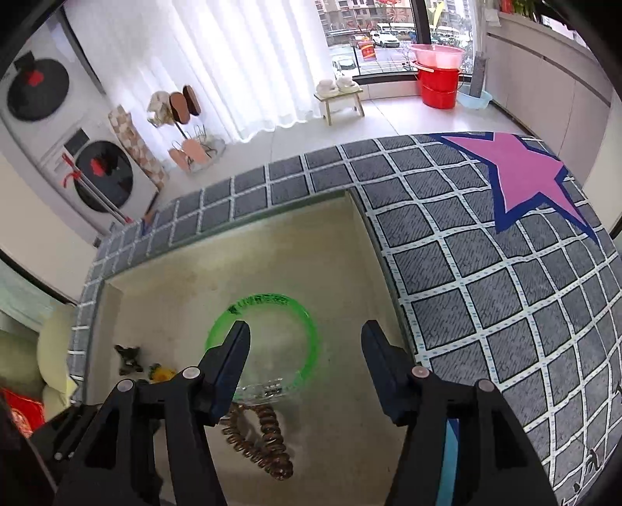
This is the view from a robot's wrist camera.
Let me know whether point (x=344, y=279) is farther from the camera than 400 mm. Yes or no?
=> No
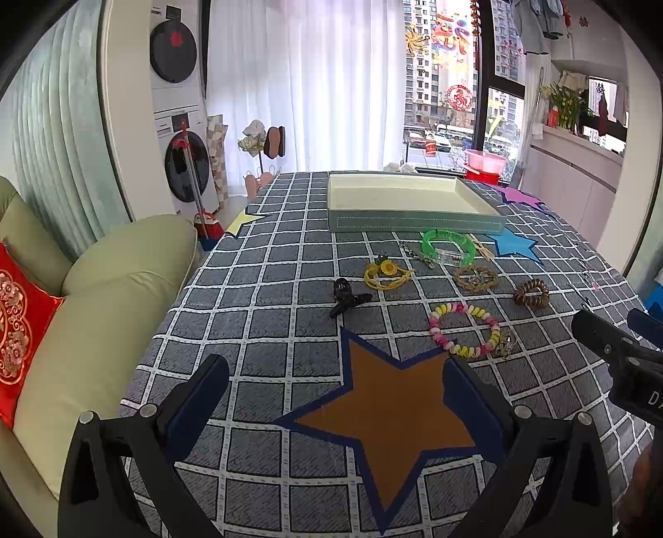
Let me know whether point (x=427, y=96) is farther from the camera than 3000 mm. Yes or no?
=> No
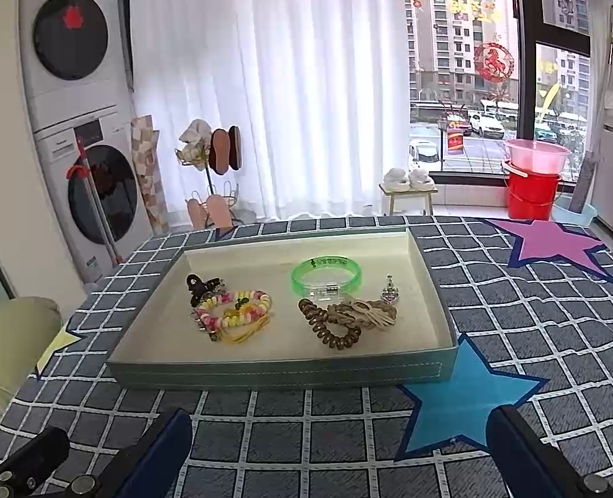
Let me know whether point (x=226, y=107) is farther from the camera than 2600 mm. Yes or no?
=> No
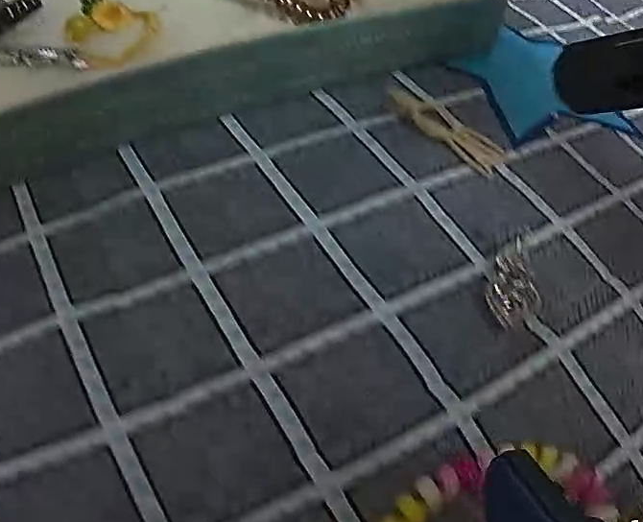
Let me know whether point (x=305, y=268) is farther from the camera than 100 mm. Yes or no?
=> Yes
